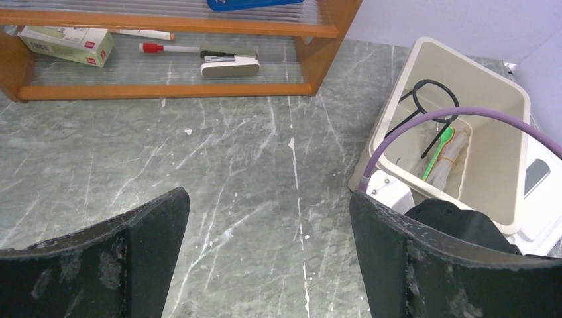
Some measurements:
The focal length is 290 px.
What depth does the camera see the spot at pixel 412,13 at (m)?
Maybe 0.616 m.

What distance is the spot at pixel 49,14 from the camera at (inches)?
Looks like 13.2 in.

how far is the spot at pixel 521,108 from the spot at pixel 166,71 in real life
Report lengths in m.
That's roughly 0.612 m.

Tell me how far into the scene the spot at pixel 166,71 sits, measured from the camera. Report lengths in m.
I'd estimate 0.520 m.

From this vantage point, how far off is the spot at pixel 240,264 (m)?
I'd estimate 0.408 m.

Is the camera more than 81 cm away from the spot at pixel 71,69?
No

